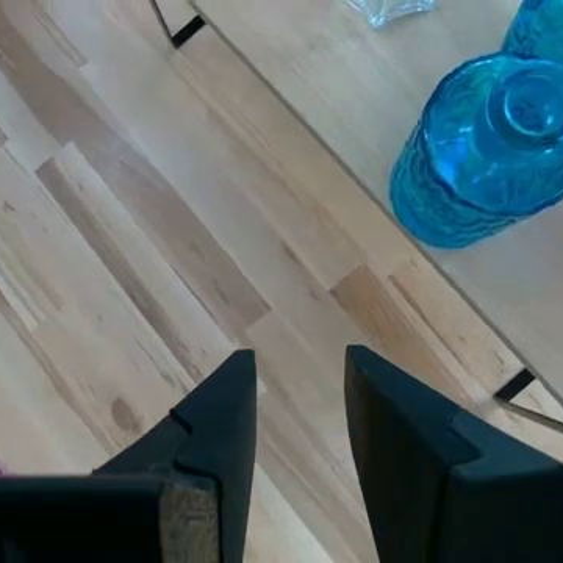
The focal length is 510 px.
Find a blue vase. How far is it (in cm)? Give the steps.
Pixel: (498, 154)
Opposite edges: (450, 74), (522, 217)
Size in pixels = √((522 - 450)² + (217 - 74)²) = 160 px
True size ≈ 5.8 cm
Distance from the camera = focal length · true size / size in pixels = 510 · 5.8 / 160 = 18.5 cm
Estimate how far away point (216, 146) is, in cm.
43.9
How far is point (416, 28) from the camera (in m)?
0.28
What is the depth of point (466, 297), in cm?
26.7
